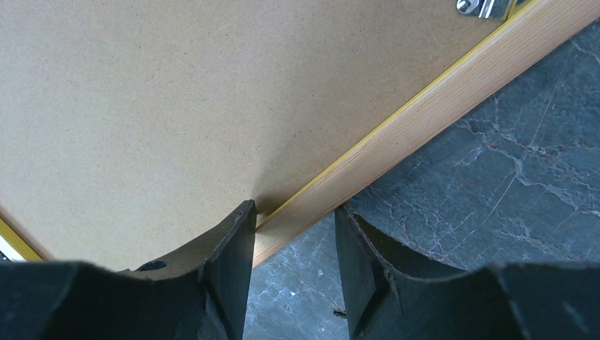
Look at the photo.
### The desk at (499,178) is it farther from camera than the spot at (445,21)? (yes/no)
yes

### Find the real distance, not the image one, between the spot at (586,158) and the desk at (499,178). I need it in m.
0.029 metres

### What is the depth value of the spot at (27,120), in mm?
182 millimetres

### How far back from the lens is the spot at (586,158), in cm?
11.6 centimetres

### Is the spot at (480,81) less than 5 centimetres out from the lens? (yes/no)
no

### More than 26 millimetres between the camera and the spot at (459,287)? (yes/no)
yes

